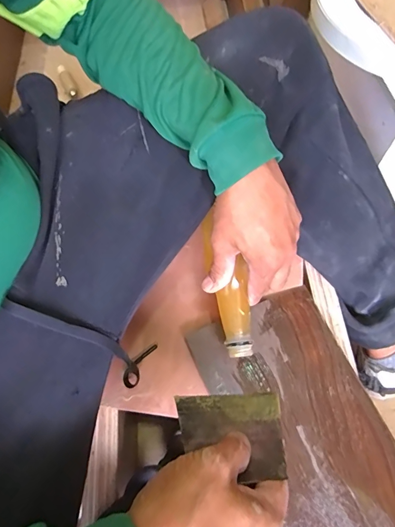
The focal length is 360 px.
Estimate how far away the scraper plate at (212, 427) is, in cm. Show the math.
Endpoints: (181, 438), (282, 438)
True size ≈ 8.9 cm
Apparent size = 282 − 181 = 101 px
Depth = focal length × true size / apparent size = 360 × 8.9 / 101 = 31.7 cm
